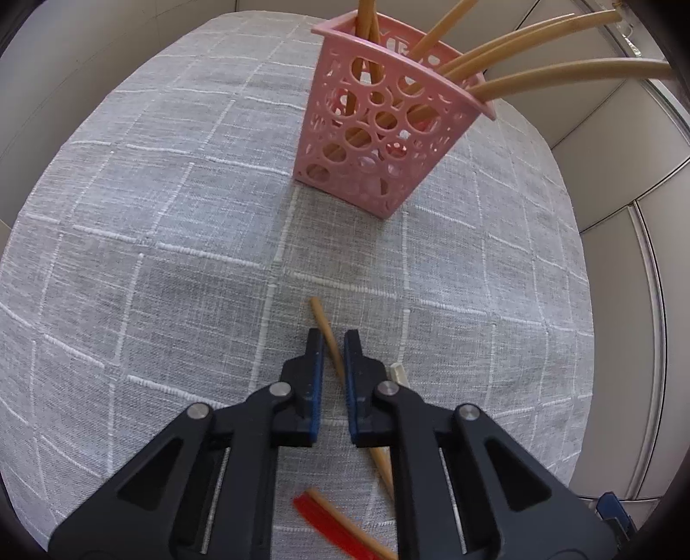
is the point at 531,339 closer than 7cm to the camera Nope.
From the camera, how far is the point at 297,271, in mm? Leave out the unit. 131
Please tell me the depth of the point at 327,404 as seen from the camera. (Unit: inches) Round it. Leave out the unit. 4
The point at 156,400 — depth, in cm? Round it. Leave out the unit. 9
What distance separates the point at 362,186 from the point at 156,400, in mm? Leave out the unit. 151
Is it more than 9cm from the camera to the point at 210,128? Yep.
